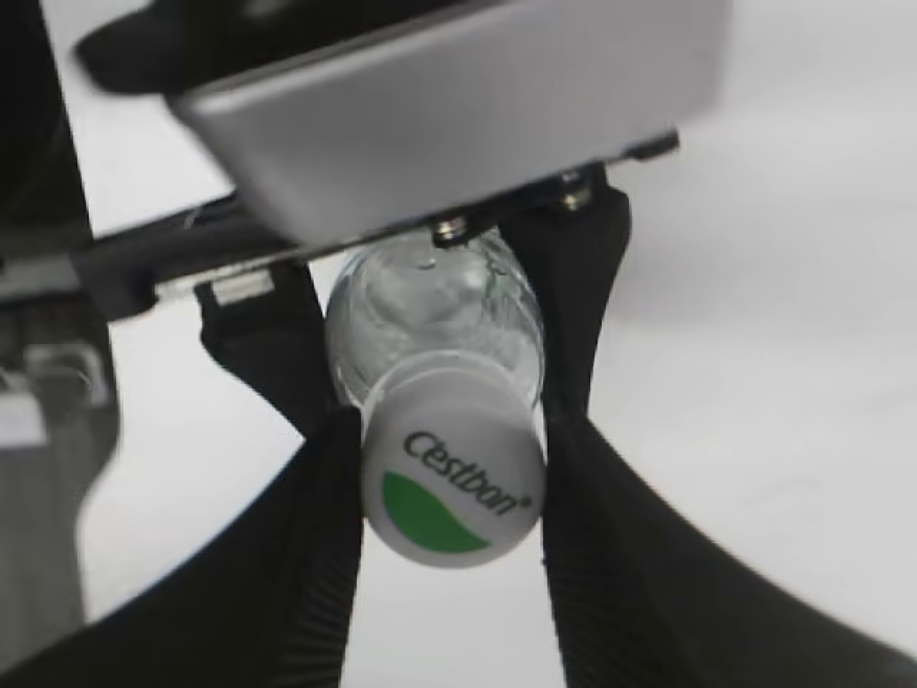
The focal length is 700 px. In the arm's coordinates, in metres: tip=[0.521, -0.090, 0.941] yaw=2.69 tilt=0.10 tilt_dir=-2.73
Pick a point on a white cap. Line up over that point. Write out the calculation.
White cap: at (454, 480)
Going straight down, the gripper lands at: (455, 465)
Gap right in the picture ≈ -0.001 m
Gap up in the picture ≈ 0.002 m
Picture right, in the arm's axes = (cos(yaw), sin(yaw)) = (cos(2.69), sin(2.69)) = (-0.900, 0.436)
Picture up, in the arm's axes = (-sin(yaw), cos(yaw)) = (-0.436, -0.900)
Move = gap right × picture right + gap up × picture up = -0.001 × (-0.900, 0.436) + 0.002 × (-0.436, -0.900) = (0.000, -0.002) m
Goal = tip + move = (0.521, -0.090) + (0.000, -0.002) = (0.521, -0.092) m
Distance to move = √(0.000² + (-0.002)²) = 0.002 m
Already lined up (within 0.02 m)? 0.002 < 0.02, so yes
